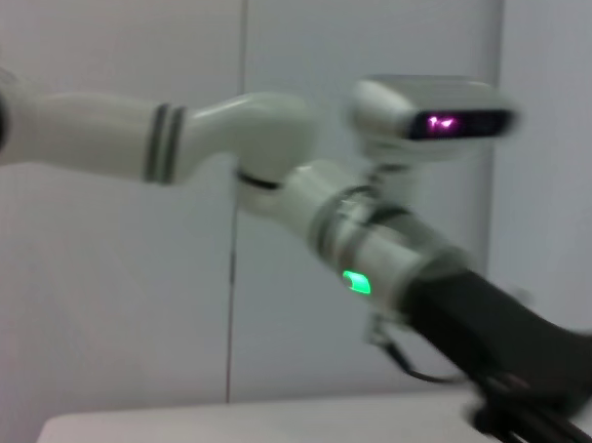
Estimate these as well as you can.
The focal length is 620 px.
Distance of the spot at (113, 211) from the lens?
80.8 centimetres.

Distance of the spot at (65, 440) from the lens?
70.9 centimetres.

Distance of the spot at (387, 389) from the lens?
92.3 centimetres.

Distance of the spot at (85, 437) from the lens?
72.0 centimetres.

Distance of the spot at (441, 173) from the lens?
93.4 centimetres.

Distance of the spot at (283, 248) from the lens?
87.0 centimetres.

